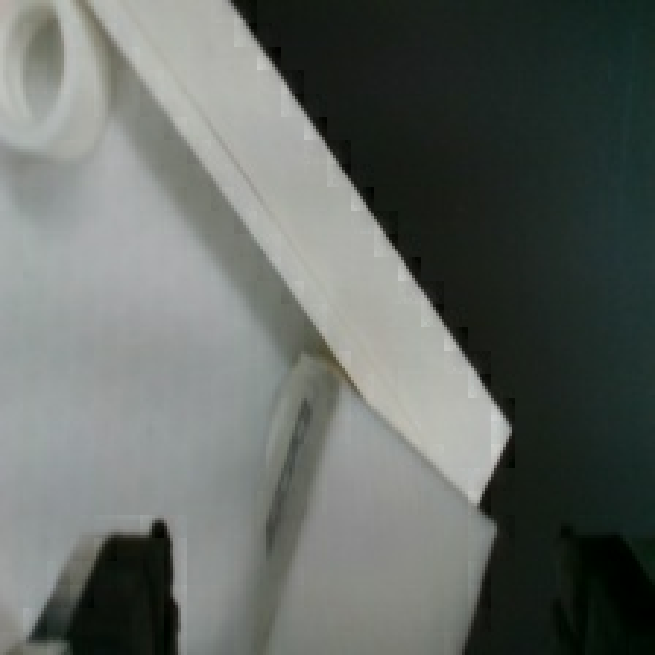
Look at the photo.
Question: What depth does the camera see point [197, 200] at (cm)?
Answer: Depth: 16.4 centimeters.

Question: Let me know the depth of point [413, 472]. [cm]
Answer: I'd estimate 7.7 centimeters.

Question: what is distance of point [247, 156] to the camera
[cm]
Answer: 14.0 centimeters.

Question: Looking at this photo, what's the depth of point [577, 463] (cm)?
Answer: Around 18.1 centimeters.

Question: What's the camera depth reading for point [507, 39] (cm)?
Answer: About 17.0 centimeters from the camera.

